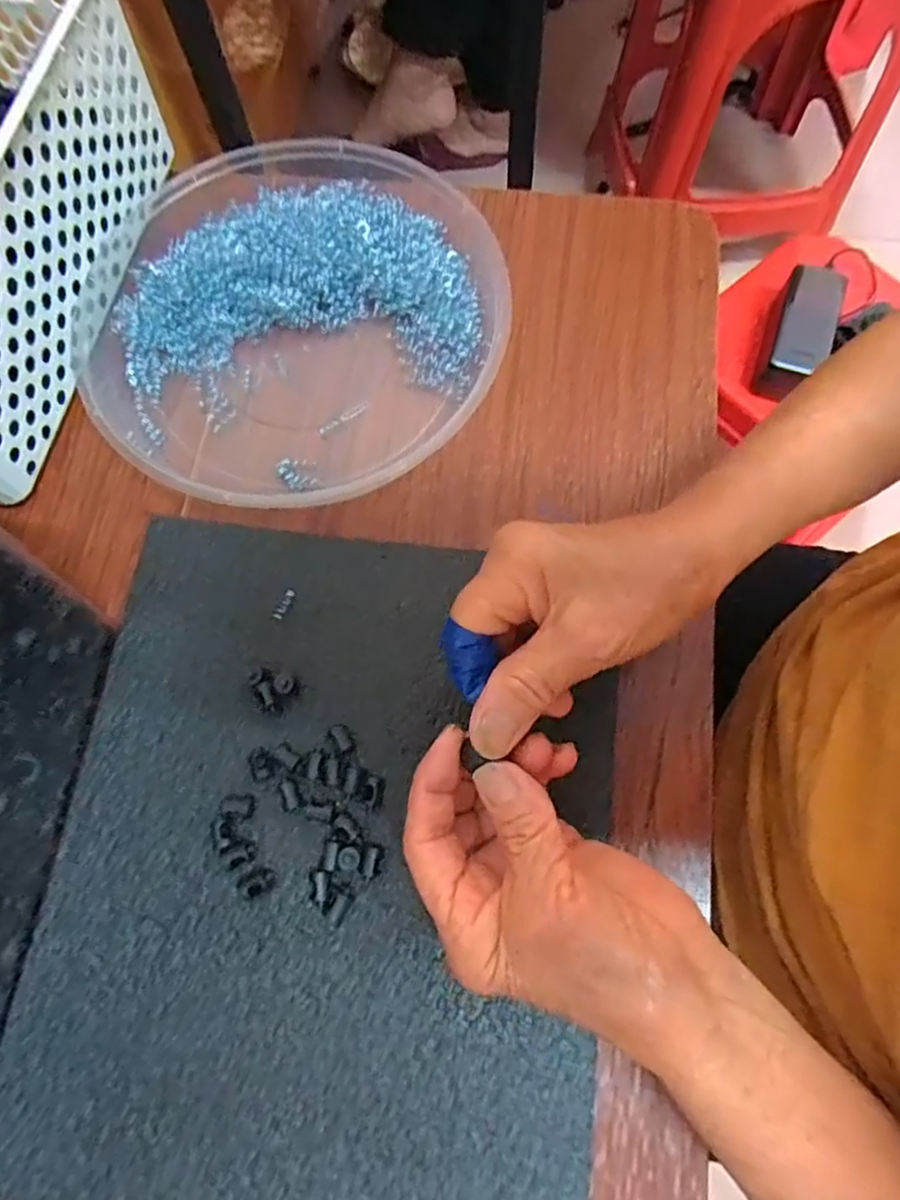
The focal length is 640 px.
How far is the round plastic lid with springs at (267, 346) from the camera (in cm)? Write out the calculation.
Opposite edges: (75, 325), (510, 322)
Actual size across the line of sight ≈ 24.4 cm
Size in pixels = sqrt((510 - 75)^2 + (325 - 322)^2) = 435 px
Depth = focal length * actual size / size in pixels = 640 * 24.4 / 435 = 35.9 cm
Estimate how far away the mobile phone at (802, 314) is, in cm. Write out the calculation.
Opposite edges: (820, 266), (793, 374)
Actual size across the line of sight ≈ 10.8 cm
Size in pixels = sqrt((820 - 793)^2 + (374 - 266)^2) = 111 px
Depth = focal length * actual size / size in pixels = 640 * 10.8 / 111 = 62.3 cm
